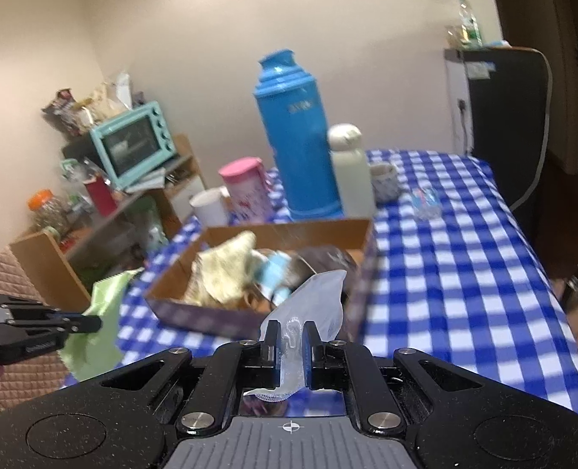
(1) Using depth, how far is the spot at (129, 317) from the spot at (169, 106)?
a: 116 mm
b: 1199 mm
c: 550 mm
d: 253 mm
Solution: b
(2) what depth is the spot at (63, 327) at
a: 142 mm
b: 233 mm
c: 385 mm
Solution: b
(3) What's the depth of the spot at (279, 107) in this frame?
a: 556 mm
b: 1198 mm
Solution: a
